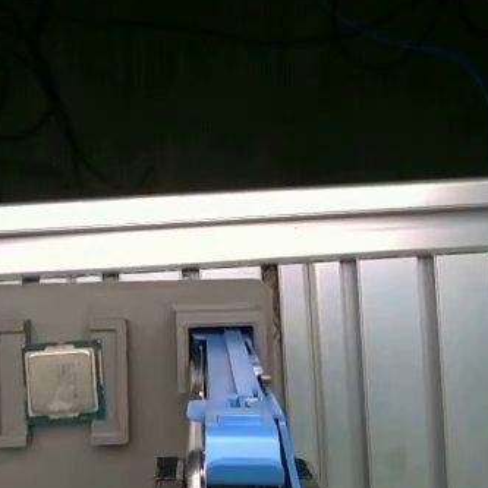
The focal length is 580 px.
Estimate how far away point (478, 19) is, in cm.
115.4
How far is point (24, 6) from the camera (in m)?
1.124
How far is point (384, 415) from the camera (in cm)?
29.4
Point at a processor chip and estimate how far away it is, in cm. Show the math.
Location: (62, 371)
Opposite edges: (25, 383), (101, 379)
Span in pixels = √((101 - 25)² + (383 - 379)²) = 76 px
Physical span ≈ 3.5 cm
Depth = focal length · physical span / span in pixels = 580 · 3.5 / 76 = 26.7 cm
